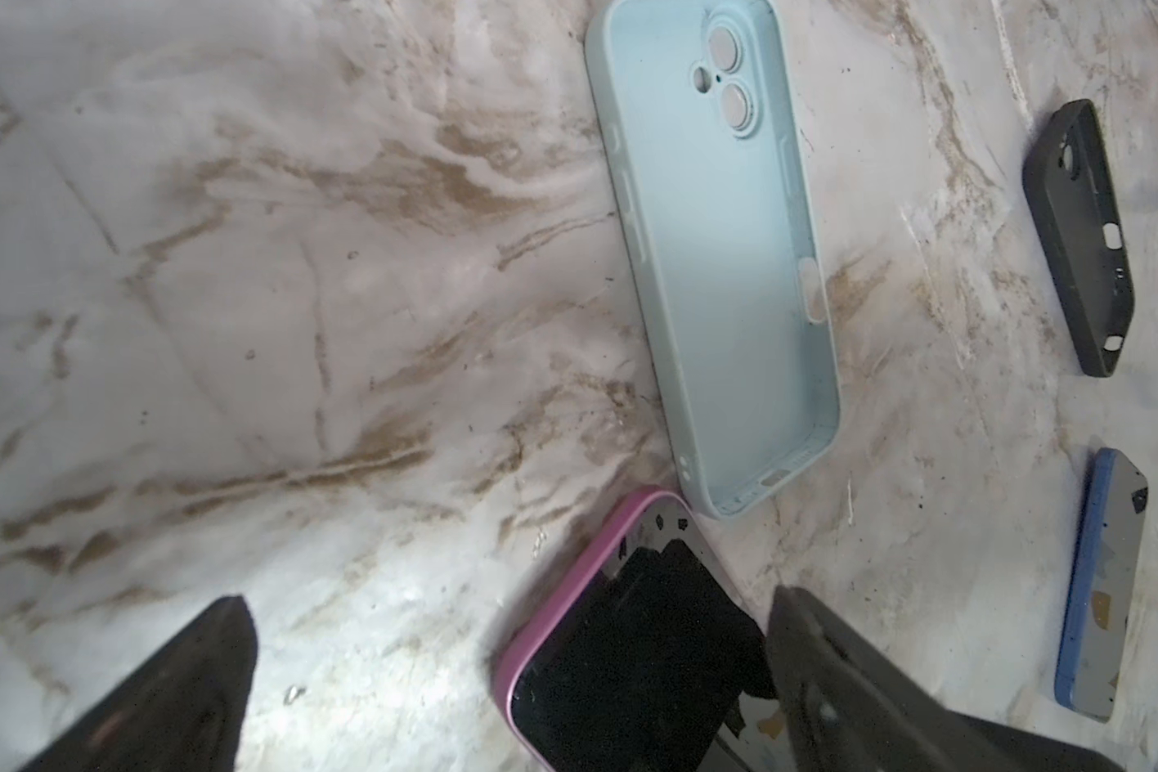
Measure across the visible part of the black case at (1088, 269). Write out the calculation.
Physical size ≈ 15.4 cm
Endpoints: (1051, 117), (1113, 369)
Apparent size = sqrt((1113 - 1051)^2 + (369 - 117)^2) = 260 px
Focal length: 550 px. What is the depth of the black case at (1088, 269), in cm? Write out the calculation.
Distance from the camera = focal length * physical size / apparent size = 550 * 15.4 / 260 = 32.6 cm
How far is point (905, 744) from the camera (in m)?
0.062
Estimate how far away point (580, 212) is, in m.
0.156
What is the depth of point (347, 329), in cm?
12.4
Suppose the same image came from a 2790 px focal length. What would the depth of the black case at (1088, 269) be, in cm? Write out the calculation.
Distance from the camera = focal length * physical size / apparent size = 2790 * 15.4 / 260 = 165.3 cm
